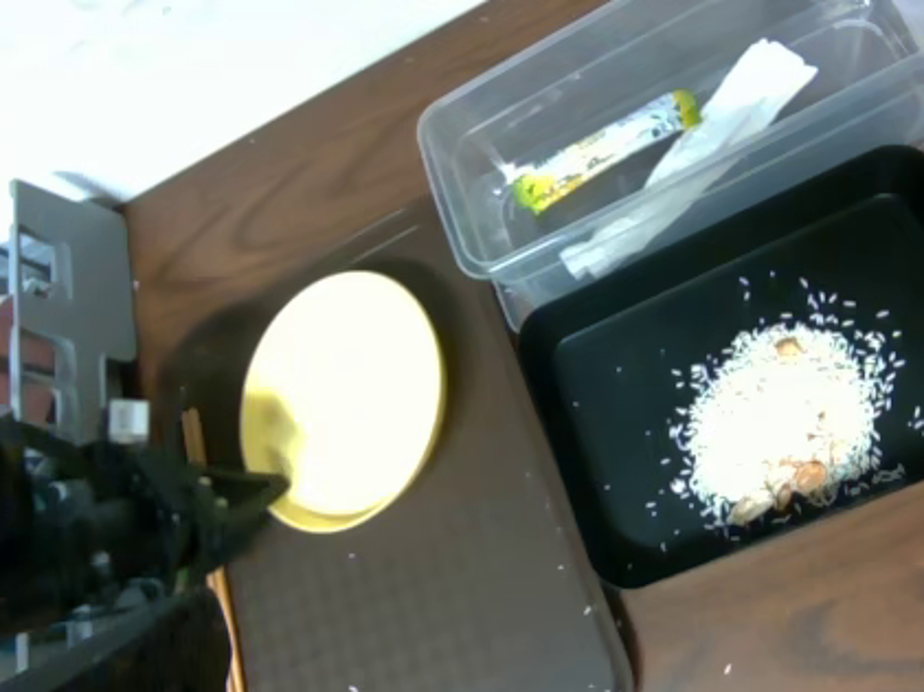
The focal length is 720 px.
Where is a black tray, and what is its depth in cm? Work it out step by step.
Position in the image: (865, 231)
Edges: (735, 218), (844, 506)
Span in pixels = sqrt((844 - 735)^2 + (506 - 218)^2) = 308 px
Real span: about 18.8 cm
Depth = focal length * real span / span in pixels = 720 * 18.8 / 308 = 43.9 cm
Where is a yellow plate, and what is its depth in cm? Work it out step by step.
Position in the image: (343, 385)
Edges: (343, 273), (343, 528)
Span in pixels = 528 - 273 = 255 px
Real span: about 19.4 cm
Depth = focal length * real span / span in pixels = 720 * 19.4 / 255 = 54.8 cm
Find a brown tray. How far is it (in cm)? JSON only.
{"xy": [435, 662], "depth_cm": 46.4}
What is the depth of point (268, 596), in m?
0.515
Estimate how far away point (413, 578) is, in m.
0.483
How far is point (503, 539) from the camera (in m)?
0.469
